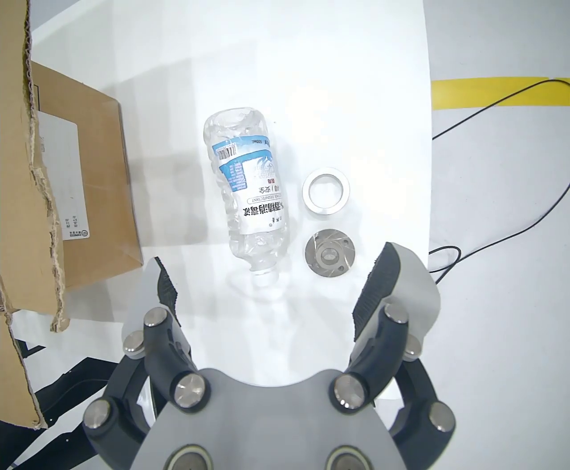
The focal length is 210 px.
Query: What's the depth of the white counter at (356, 89) in this frame? Answer in inches. Number only.
Result: 8.8
Query: Is the point at (114, 115) out past 18 in from the camera?
Result: no
Query: Camera-wise, the point at (297, 375) or the point at (494, 450), which is closer?
Result: point at (297, 375)
Query: The white counter at (356, 89) from the point at (494, 450), distance? Answer in inches. Number only.
Result: 53.9
Query: Distance of the point at (491, 313) relative to the point at (114, 115)? Answer in inches. Number only.
Result: 44.6
Query: Depth estimate for the point at (491, 313), please. Answer in inches. Number only.
Result: 27.8
Query: Camera distance of the point at (148, 91)? Answer in inches. Number only.
Result: 10.9
Query: Which is closest to the camera between the point at (343, 363) and the point at (196, 374)?
Result: point at (196, 374)
